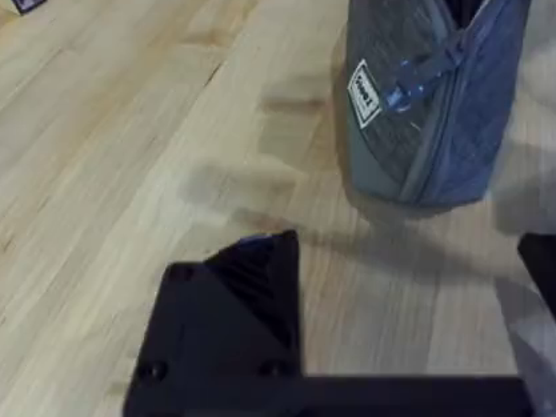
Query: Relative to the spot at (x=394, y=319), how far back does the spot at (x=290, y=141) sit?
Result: 7.9 cm
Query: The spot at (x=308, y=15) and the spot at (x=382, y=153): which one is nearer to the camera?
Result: The spot at (x=382, y=153)
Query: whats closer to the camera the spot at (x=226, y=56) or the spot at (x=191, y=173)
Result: The spot at (x=191, y=173)
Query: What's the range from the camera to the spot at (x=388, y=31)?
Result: 24.6 cm
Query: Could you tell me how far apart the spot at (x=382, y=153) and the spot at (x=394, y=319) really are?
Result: 8.3 cm
